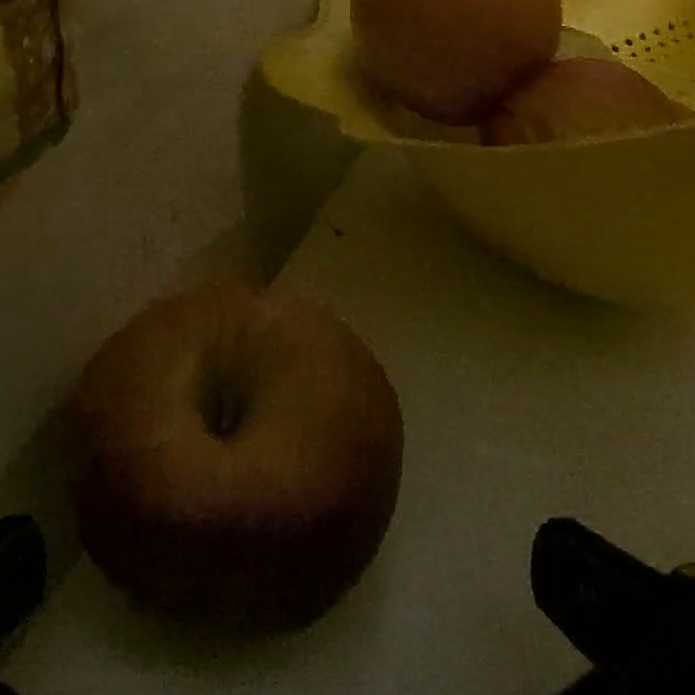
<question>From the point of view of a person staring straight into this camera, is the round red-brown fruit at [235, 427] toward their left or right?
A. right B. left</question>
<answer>A</answer>
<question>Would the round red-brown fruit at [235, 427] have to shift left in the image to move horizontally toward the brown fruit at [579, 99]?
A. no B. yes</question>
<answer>A</answer>
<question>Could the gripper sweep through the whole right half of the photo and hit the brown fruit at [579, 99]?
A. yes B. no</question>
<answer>A</answer>
